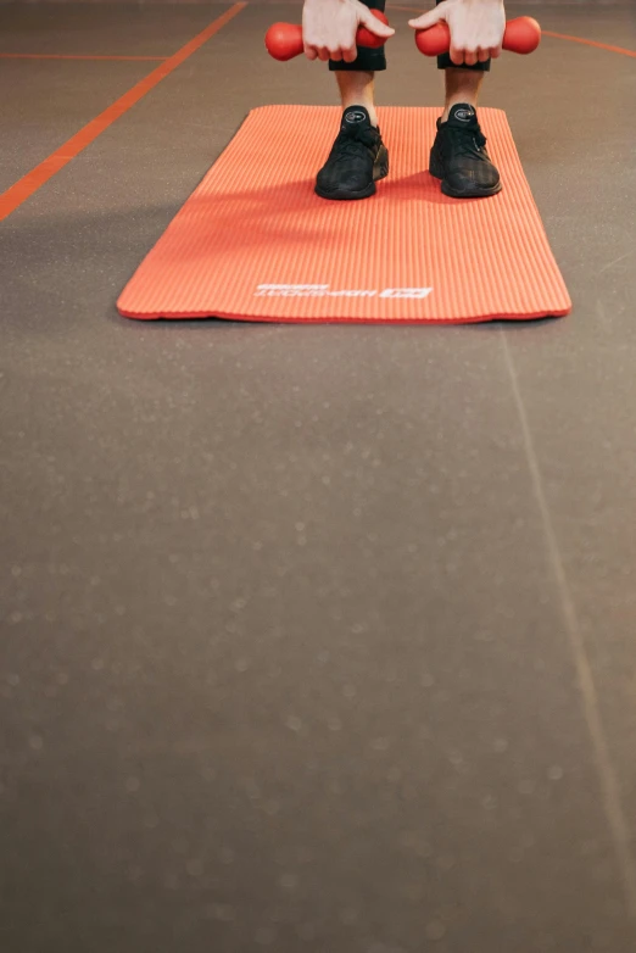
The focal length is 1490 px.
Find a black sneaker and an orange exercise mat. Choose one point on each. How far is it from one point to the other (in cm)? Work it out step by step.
Black sneaker: pixel (463, 156), depth: about 251.5 cm
Orange exercise mat: pixel (349, 241), depth: about 231.9 cm
Offset in the image plane: about 26.3 cm
Depth offset = 251.5 - 231.9 = 19.6 cm
Total distance = sqrt(offset in the image plane^2 + depth offset^2) = sqrt(26.3^2 + 19.6^2) = 32.8 cm
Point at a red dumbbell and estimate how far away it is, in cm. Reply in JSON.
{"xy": [295, 45], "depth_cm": 235.4}
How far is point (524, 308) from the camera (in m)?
2.079
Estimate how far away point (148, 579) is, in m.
1.655
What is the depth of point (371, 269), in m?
2.215
